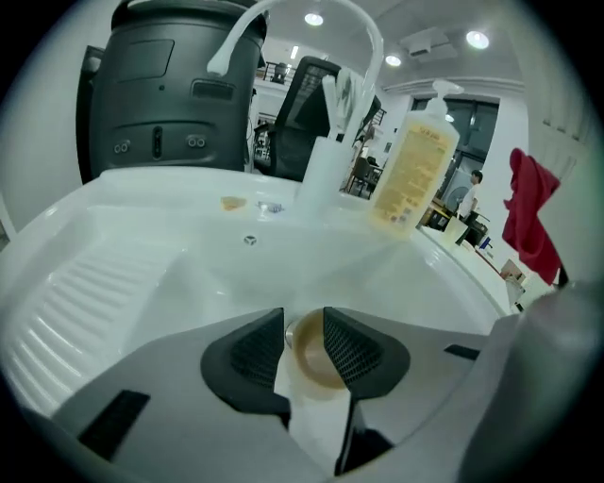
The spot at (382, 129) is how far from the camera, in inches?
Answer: About 157.8 in
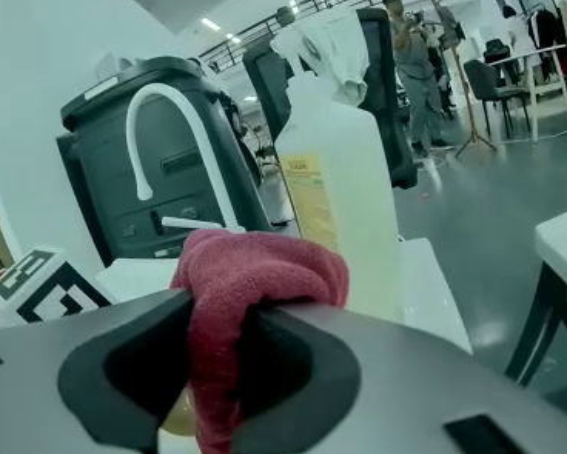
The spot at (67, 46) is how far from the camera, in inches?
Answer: About 38.2 in
